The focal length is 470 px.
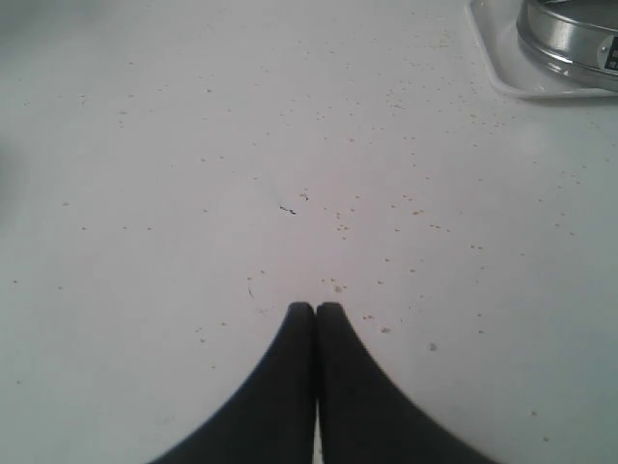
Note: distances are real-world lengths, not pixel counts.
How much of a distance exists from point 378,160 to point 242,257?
0.419ft

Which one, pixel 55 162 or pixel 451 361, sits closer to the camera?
pixel 451 361

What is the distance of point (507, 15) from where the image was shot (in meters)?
0.487

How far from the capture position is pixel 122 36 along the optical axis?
546mm

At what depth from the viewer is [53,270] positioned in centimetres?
30.3

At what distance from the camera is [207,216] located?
32.7 cm

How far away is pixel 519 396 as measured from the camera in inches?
8.72

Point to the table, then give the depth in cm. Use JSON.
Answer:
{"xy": [192, 145], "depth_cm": 38.7}

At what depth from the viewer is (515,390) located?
22.4 centimetres

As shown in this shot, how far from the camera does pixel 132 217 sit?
13.05 inches

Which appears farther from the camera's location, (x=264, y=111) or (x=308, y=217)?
(x=264, y=111)

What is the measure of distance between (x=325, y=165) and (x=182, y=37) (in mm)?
282

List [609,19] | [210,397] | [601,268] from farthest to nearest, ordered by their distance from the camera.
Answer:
1. [609,19]
2. [601,268]
3. [210,397]

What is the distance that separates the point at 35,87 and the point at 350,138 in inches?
12.95

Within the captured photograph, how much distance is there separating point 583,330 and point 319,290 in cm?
13.7

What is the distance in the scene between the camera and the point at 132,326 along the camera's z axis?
268mm

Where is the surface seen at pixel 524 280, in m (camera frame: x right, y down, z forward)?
(0.121, 0.039, 0.267)

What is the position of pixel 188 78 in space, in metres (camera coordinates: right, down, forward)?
(-0.115, -0.128, 0.465)
